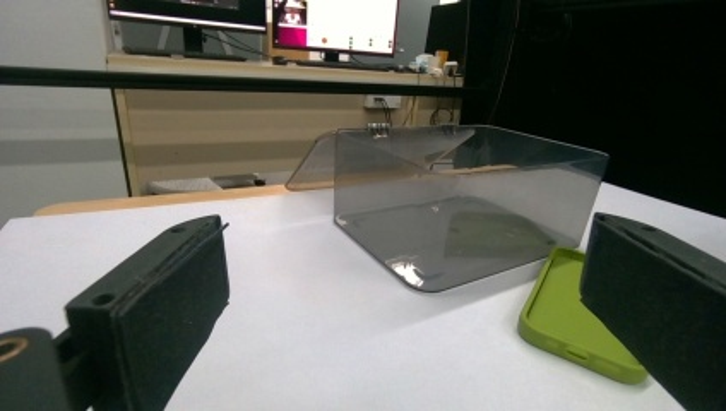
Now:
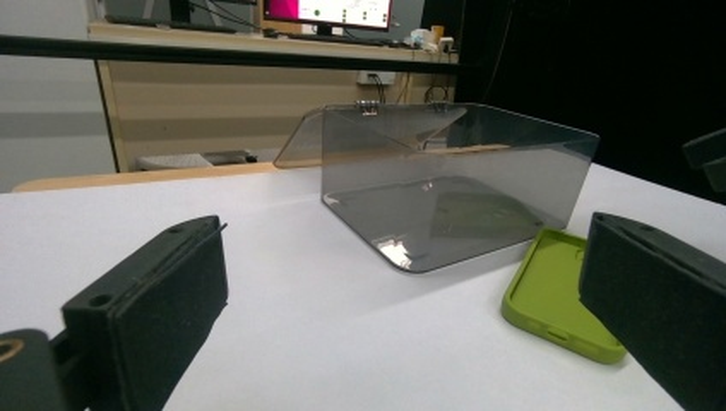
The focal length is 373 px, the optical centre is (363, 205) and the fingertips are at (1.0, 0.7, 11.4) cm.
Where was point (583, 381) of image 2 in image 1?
[606, 401]
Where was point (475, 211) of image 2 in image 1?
[487, 231]
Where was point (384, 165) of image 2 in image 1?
[396, 186]
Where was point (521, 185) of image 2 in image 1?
[532, 205]
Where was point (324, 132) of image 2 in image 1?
[336, 155]
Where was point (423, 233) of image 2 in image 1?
[437, 253]
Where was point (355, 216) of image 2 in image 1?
[368, 237]
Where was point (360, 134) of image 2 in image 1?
[372, 156]
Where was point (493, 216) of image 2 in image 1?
[506, 236]
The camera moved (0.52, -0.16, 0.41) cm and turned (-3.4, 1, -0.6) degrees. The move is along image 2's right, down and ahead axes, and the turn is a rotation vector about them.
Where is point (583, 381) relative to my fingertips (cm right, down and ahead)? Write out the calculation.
Same point in image 1: (606, 401)
Lens distortion: small
With the camera's turn undone = (606, 401) rotated by (3.4, -1, 0.6) degrees = (588, 374)
Shift in y = 374 - 381 = -7 px, too small to triangulate
Estimated depth ≈ 20.7 cm
Right of the camera ≈ 12.3 cm
Down from the camera ≈ 9.9 cm
Offset = (right, down, depth) - fingertips = (12.3, 9.9, 20.7) - (1.0, 0.7, 11.4) = (11.3, 9.2, 9.3) cm
If I closed now, would that point be between the fingertips? no
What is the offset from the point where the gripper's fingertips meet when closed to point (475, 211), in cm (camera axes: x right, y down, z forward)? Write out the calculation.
Same point in image 1: (487, 231)
Lens distortion: small
With the camera's turn undone = (487, 231) rotated by (3.4, -1, 0.6) degrees = (479, 210)
Shift in x = 479 - 475 = 4 px, too small to triangulate
Estimated depth ≈ 29.3 cm
Right of the camera = (x - centre x) × depth / focal length = (475 - 363) × 29.3 / 373 = 8.8 cm
Down from the camera = (y - centre y) × depth / focal length = (211 - 205) × 29.3 / 373 = 0.5 cm
Offset = (right, down, depth) - fingertips = (8.8, 0.5, 29.3) - (1.0, 0.7, 11.4) = (7.8, -0.2, 17.9) cm
If I closed now, would that point be between the fingertips? no
